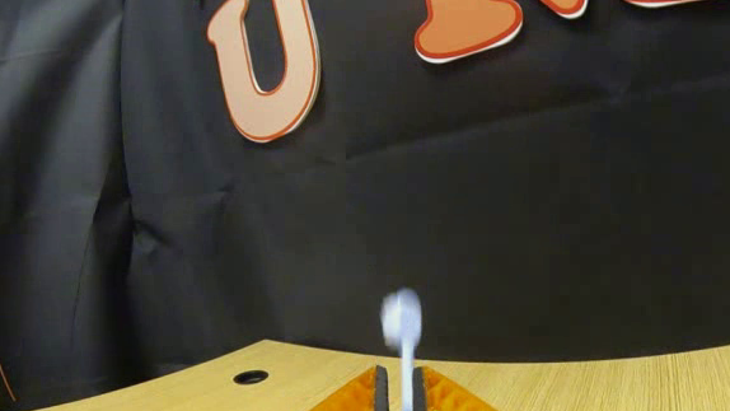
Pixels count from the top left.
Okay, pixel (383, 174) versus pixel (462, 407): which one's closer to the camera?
Pixel (462, 407).
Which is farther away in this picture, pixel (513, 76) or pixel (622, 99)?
Pixel (513, 76).
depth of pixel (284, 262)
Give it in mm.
~645mm.
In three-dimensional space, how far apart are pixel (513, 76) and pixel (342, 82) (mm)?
~216mm.
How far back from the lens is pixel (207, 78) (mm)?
~698mm.
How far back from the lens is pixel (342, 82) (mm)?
~502mm.
